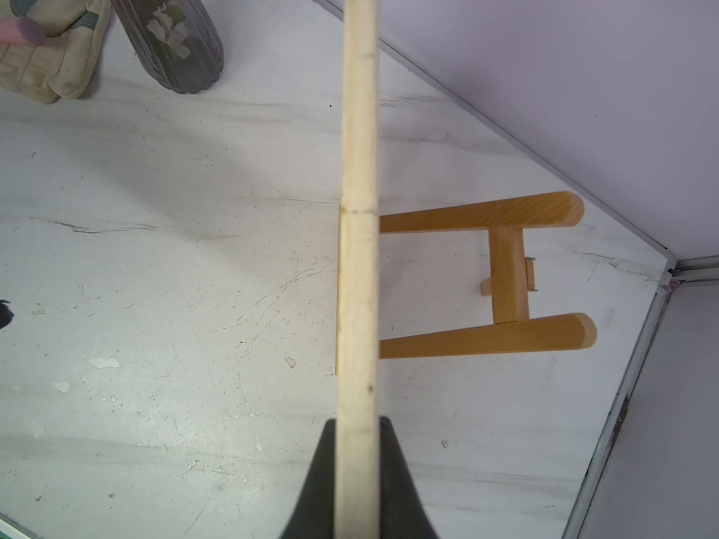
### What depth does the camera see pixel (446, 272) at? A rough figure will do.
431 mm

### what depth is pixel (271, 516) at
A rough figure will do.
363 mm

### How far back from the lens is pixel (599, 160)? A rough figure will do.
443 mm

### Depth to pixel (161, 31), please. A rough figure will do.
317 mm

### i need the depth for pixel (222, 485)
A rough figure will do.
358 mm

### what is distance between pixel (599, 160) and pixel (153, 395)
A rough figure will do.
665 mm

### How far away from the viewer does pixel (430, 418) sit? A rough figure will do.
405 mm

### What's the distance from my viewpoint to pixel (153, 395)? A rough figure will do.
357 mm

